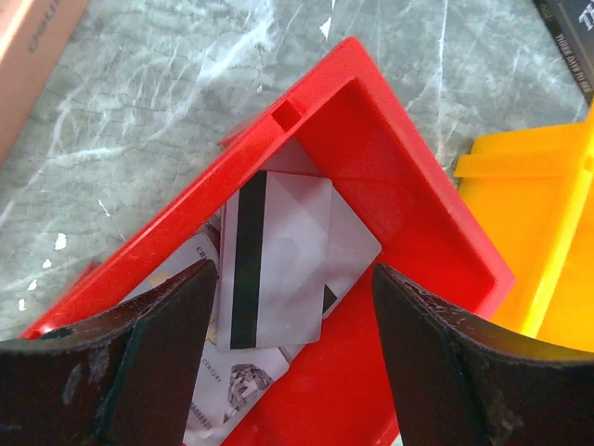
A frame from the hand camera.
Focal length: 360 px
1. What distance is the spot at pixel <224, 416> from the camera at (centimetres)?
I'd estimate 17.6 cm.
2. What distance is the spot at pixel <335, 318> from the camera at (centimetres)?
Around 19.4 cm.
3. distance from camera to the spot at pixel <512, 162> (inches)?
The depth is 7.5 in.
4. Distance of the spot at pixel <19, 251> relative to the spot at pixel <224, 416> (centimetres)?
The distance is about 11.8 cm.
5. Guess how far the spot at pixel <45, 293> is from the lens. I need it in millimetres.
About 155 mm.
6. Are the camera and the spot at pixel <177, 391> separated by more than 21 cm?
No.
